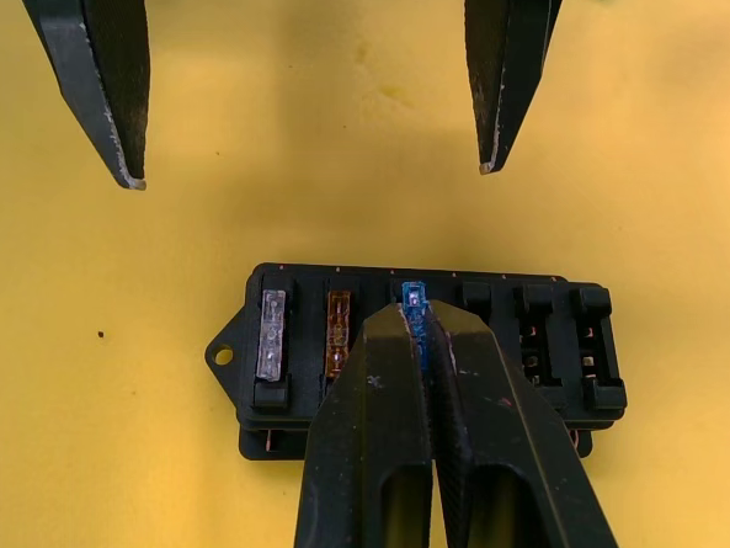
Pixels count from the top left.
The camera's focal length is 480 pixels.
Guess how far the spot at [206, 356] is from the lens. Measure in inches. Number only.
4.7
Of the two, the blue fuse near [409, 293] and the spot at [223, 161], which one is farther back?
spot at [223, 161]
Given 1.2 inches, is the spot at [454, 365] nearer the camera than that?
No.
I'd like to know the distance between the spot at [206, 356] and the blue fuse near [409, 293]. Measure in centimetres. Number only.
5.3
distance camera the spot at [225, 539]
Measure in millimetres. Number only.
110
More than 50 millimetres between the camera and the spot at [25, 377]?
Yes.
